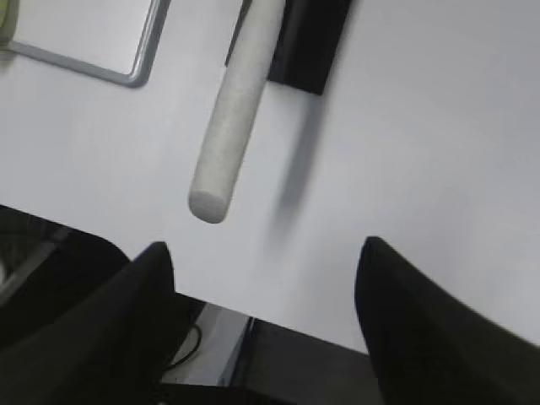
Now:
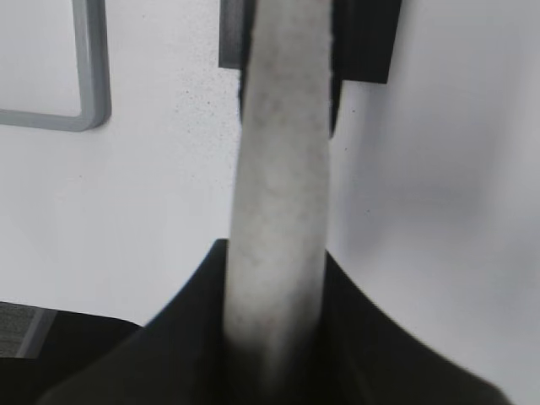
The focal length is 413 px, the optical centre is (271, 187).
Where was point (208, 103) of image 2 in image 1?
[212, 86]
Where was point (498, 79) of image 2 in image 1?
[382, 107]
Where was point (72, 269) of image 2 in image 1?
[75, 188]
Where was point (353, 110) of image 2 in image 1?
[299, 109]
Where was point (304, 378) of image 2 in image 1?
moved
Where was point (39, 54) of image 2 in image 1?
[116, 34]
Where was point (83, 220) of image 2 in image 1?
[100, 150]
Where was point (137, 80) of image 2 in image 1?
[171, 64]
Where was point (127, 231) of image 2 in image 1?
[129, 164]
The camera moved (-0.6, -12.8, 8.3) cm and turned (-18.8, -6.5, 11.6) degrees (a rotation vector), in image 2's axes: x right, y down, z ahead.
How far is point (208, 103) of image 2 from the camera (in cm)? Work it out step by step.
Match in image 1: (212, 86)
Lens distortion: small
Without the rotation = (212, 86) rotated by (18.8, 6.5, -11.6) degrees = (218, -61)
Parallax in y = -61 - 103 = -164 px
Pixels from centre = -61 - 187 = -248 px
Depth = (focal length * move down - pixels from centre * move ahead) / parallax = (413 * (-12.8) - (-248) * 8.3) / (-164) = (-5286.4 - (-2058.4)) / (-164) = -3228 / (-164) = 19.7 cm
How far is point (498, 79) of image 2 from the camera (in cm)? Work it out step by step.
Match in image 1: (382, 107)
Lens distortion: small
Without the rotation = (382, 107) rotated by (18.8, 6.5, -11.6) degrees = (417, -87)
Parallax in y = -87 - 79 = -166 px
Pixels from centre = -87 - 187 = -274 px
Depth = (focal length * move down - pixels from centre * move ahead) / parallax = (413 * (-12.8) - (-274) * 8.3) / (-166) = (-5286.4 - (-2274.2)) / (-166) = -3012.2 / (-166) = 18.1 cm
